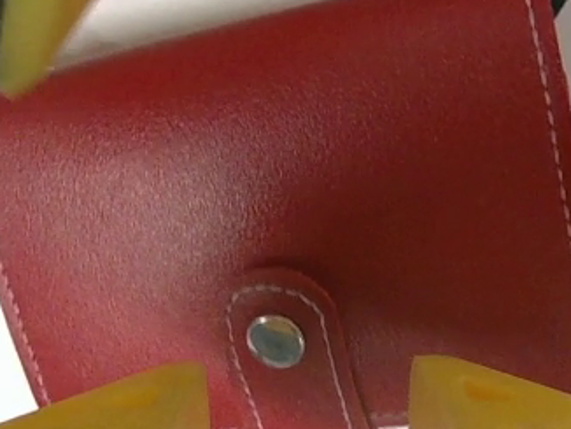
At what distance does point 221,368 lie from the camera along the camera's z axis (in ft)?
0.407

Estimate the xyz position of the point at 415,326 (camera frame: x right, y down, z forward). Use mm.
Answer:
(21, 18, 115)

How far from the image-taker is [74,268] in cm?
12.5

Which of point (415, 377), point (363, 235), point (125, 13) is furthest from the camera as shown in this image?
point (125, 13)

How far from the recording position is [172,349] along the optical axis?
12.5 centimetres

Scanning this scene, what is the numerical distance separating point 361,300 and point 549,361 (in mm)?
32

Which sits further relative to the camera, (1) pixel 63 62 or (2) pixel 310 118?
(1) pixel 63 62

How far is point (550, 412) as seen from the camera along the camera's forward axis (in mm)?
75

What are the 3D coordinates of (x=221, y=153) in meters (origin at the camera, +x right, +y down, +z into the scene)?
(-0.010, -0.010, 0.113)

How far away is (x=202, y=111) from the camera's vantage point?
0.112 meters

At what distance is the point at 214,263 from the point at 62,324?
3.3 cm

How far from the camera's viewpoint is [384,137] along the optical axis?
10.7 cm

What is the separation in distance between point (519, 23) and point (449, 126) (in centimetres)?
1.8

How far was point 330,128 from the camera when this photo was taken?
0.356 feet

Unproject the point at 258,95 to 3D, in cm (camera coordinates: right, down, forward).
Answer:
(-0.4, -1.9, 11.0)

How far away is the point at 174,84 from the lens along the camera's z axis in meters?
0.113

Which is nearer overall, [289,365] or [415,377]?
[415,377]

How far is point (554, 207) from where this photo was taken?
10.5 cm

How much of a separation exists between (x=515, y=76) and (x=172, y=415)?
67mm

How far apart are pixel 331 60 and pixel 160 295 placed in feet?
0.165

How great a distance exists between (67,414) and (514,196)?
69mm

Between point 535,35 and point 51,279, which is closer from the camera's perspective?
point 535,35

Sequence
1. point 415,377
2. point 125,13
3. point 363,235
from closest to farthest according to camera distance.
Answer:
point 415,377 → point 363,235 → point 125,13
